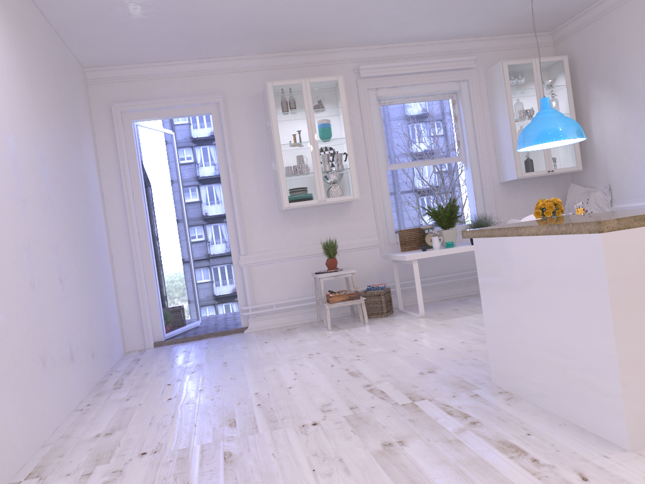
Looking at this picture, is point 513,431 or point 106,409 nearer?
point 513,431

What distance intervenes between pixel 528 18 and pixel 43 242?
5.31 metres

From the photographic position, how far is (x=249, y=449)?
101 inches

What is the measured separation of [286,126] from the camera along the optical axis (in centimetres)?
571

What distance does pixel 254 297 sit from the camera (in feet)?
19.8

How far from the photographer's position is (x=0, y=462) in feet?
8.25

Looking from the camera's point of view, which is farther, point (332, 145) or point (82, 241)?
point (332, 145)

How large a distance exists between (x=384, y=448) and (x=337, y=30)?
4.42 metres

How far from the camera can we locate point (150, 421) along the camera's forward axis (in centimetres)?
321

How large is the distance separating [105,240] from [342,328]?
250 cm

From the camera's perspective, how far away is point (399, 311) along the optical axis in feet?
19.5

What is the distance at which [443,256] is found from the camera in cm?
643

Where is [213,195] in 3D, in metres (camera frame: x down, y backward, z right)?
(-0.78, -9.25, -1.80)

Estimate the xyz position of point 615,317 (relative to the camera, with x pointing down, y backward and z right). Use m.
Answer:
(0.27, -2.02, 1.06)

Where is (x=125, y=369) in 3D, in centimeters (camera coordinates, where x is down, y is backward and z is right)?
(111, -486, -172)

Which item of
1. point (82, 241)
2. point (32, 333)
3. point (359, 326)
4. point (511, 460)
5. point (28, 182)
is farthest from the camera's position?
point (359, 326)

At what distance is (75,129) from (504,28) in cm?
464

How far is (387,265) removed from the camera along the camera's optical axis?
630 centimetres

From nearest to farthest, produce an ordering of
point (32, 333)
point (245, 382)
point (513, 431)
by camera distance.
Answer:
point (513, 431) < point (32, 333) < point (245, 382)

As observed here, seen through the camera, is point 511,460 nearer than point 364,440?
Yes

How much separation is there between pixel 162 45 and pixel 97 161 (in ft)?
4.43

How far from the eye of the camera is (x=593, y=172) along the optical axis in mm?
6346

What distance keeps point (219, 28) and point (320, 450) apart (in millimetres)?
4056
